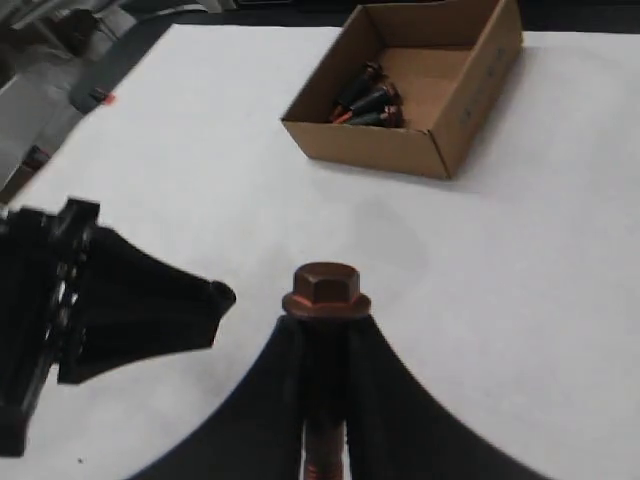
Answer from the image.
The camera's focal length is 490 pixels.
Relative to the camera, is the surface at (81, 356) nearer than the cardboard box at (469, 80)?
Answer:
yes
The surface at (428, 360) and the surface at (515, 433): which one is nearer to the camera?
Answer:
surface at (515, 433)
ok so the surface at (181, 334) and the surface at (279, 260), which one is further away from the camera in this shot
Answer:
surface at (279, 260)
does the camera sit more than 60 centimeters from the surface at (508, 192)
Answer:
no
Give me the range from the camera to the surface at (367, 361). Give it in cm. Round it.
Answer:
10
How far is the surface at (508, 192) located from the cardboard box at (469, 80)? Give it in cm. Round it.
Answer:
9
